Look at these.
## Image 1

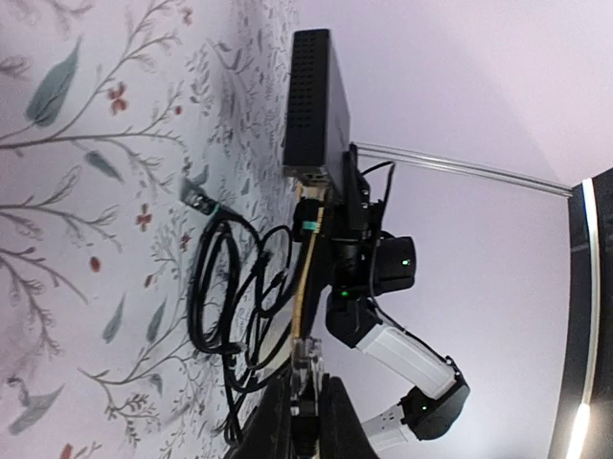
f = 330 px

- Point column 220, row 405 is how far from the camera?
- Around 13.4 inches.
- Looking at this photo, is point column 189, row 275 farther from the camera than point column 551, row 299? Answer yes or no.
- No.
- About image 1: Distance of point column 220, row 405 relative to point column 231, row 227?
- Around 8.5 inches.
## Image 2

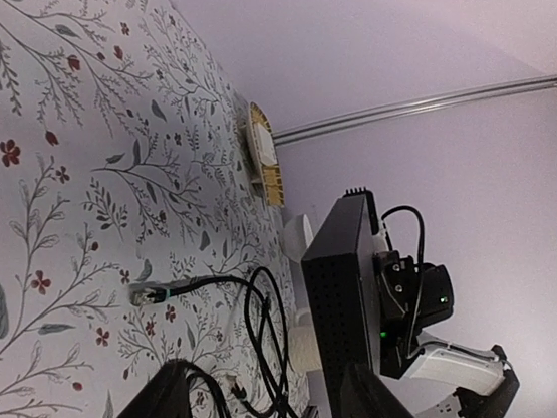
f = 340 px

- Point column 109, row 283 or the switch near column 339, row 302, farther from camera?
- Point column 109, row 283.
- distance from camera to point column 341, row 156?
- Around 36.1 inches.
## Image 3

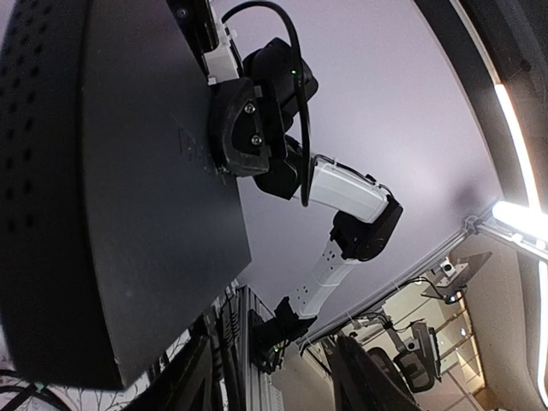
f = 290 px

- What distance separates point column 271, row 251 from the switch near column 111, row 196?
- Around 32.0 inches.
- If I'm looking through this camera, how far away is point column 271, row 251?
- Around 33.0 inches.
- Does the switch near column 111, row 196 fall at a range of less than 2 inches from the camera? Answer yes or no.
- Yes.
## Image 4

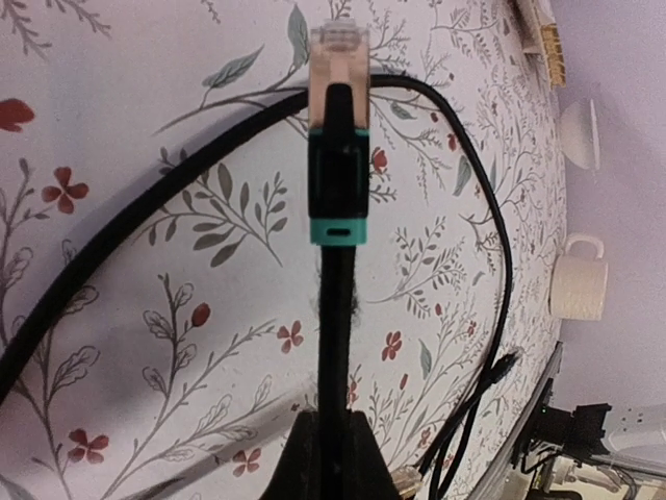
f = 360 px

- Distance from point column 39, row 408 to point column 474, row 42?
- Around 13.1 inches.
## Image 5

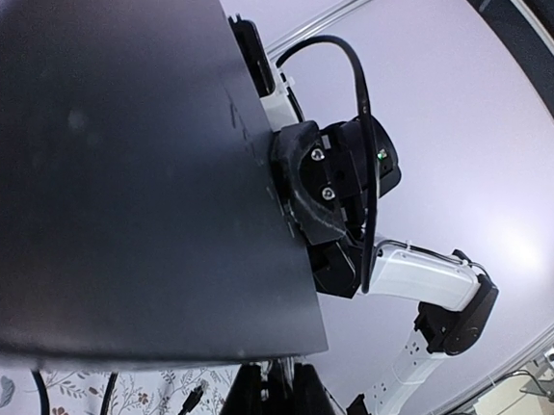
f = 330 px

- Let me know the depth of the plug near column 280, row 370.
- Around 3.4 inches.
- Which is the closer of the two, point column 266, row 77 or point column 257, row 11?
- Point column 266, row 77.
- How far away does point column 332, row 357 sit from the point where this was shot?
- Around 29.8 inches.
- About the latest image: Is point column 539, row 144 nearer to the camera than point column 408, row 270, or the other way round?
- Point column 408, row 270.
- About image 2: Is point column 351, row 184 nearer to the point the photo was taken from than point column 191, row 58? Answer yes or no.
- No.
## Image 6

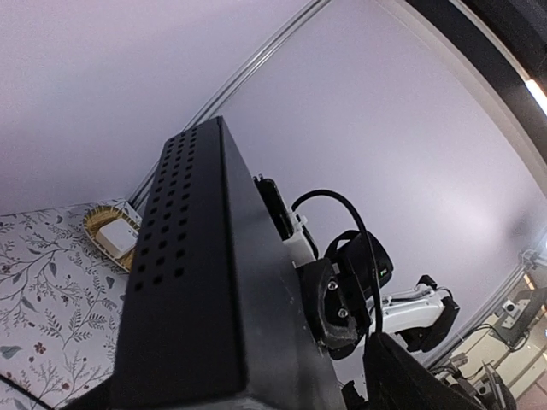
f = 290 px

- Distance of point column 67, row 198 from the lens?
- Around 20.5 inches.
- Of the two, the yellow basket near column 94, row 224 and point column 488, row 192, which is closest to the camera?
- The yellow basket near column 94, row 224.
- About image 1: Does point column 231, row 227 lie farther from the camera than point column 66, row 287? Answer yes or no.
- Yes.
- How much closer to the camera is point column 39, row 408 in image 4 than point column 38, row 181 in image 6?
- 13.1 inches.
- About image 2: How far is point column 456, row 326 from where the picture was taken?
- Around 29.7 inches.
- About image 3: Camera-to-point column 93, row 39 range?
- Around 1.4 inches.
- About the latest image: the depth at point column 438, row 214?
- Around 28.9 inches.
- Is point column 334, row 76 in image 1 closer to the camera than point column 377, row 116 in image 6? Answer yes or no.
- Yes.
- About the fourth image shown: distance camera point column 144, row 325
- Around 3.7 inches.
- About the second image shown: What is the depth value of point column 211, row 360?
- Around 13.6 inches.
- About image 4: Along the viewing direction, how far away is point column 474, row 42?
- Around 9.3 inches.
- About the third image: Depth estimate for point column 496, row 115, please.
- Around 72.9 inches.
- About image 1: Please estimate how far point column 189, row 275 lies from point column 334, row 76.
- Around 6.9 inches.
